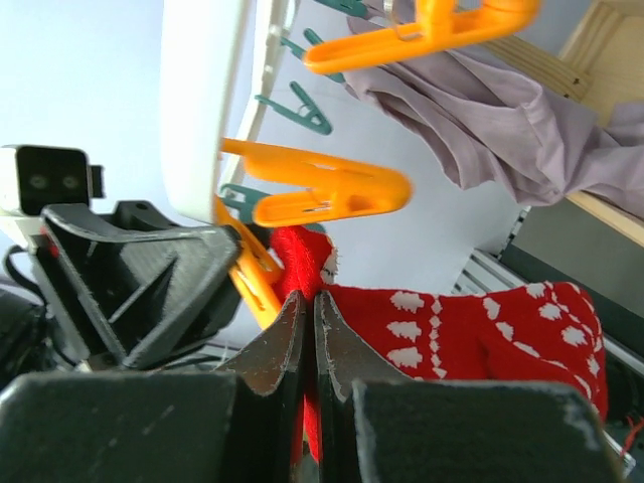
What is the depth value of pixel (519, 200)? ~18.8 inches.
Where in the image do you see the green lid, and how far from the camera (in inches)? Not in view.
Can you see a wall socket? Nope.
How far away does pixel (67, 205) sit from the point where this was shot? ~8.6 inches.
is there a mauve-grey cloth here Yep.
